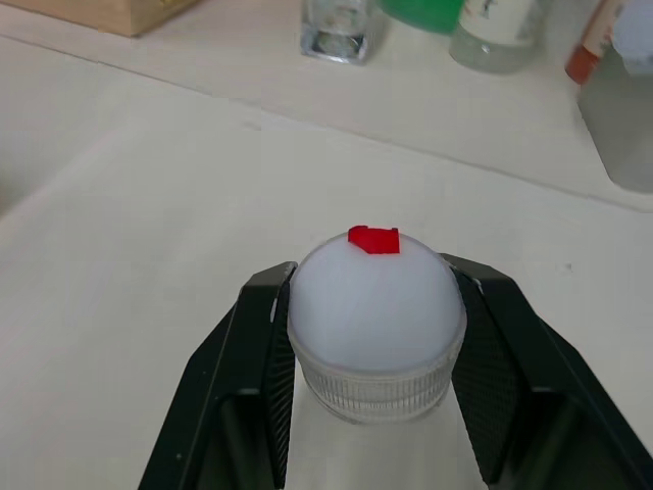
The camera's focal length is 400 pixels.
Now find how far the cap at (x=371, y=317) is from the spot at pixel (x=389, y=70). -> 285 millimeters.
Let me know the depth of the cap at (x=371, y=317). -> 72 millimeters.
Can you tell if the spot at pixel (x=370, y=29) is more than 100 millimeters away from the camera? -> Yes.
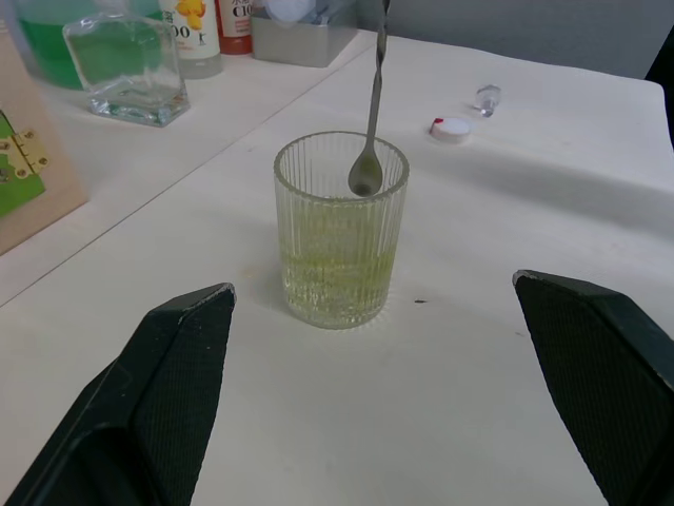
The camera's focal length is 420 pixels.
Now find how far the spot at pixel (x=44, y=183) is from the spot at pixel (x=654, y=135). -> 574 millimeters.
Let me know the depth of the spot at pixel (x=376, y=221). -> 215 millimeters.
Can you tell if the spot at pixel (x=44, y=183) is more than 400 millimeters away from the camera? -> No.
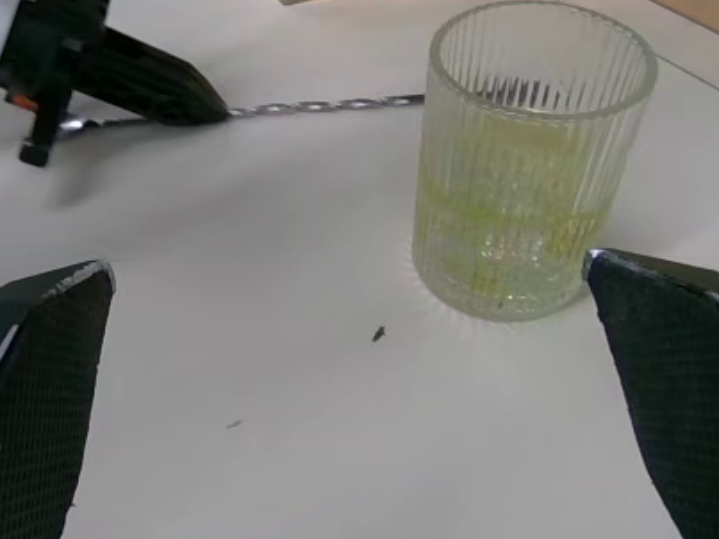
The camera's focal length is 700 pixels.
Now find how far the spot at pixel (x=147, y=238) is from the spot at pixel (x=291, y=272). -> 64 millimeters.
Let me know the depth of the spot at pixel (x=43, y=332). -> 72 millimeters.
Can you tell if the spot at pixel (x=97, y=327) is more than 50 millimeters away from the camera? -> Yes.
